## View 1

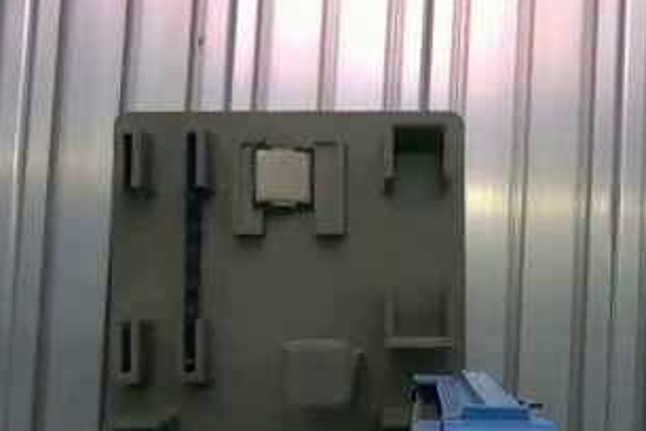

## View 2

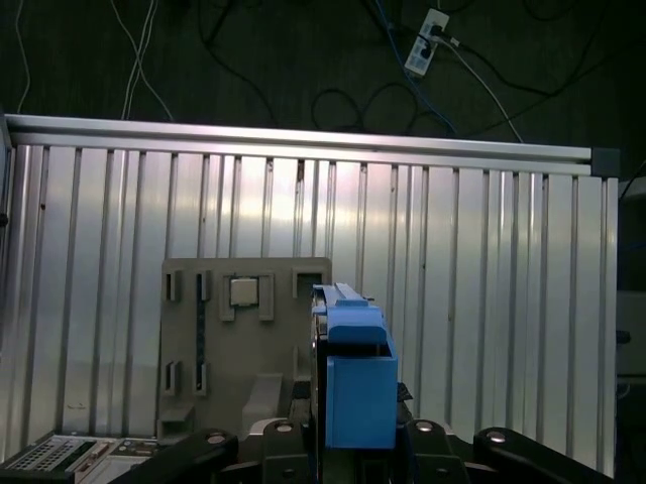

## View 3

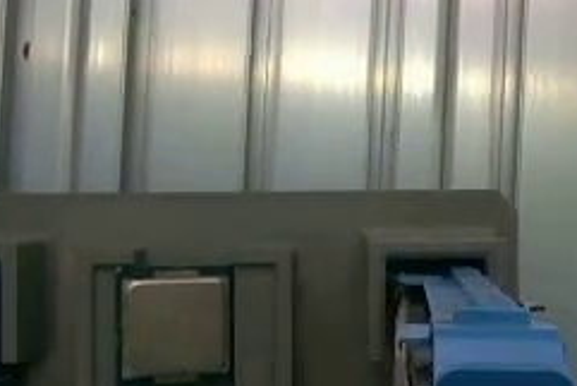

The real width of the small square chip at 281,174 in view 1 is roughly 1.3 inches.
